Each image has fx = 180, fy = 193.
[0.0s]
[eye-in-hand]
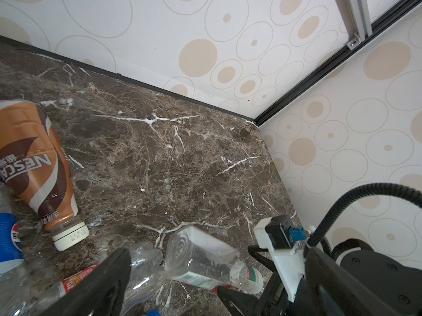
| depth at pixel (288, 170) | 73.0 centimetres |
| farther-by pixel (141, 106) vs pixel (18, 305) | 24.0 centimetres |
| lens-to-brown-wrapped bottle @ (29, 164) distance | 19.3 centimetres |
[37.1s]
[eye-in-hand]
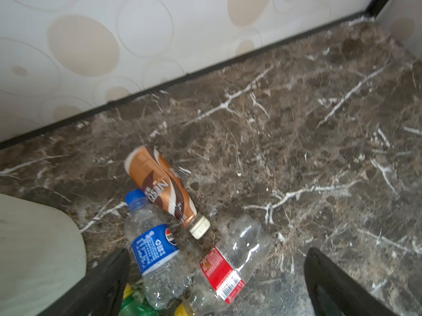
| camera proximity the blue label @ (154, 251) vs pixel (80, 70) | the blue label @ (154, 251) |
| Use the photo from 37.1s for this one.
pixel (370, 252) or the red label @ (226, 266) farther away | pixel (370, 252) |
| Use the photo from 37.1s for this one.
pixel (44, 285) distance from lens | 21.2 centimetres |
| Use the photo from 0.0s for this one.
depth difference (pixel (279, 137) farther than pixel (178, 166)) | 37.1 centimetres |
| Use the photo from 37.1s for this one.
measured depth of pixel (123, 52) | 35.5 centimetres |
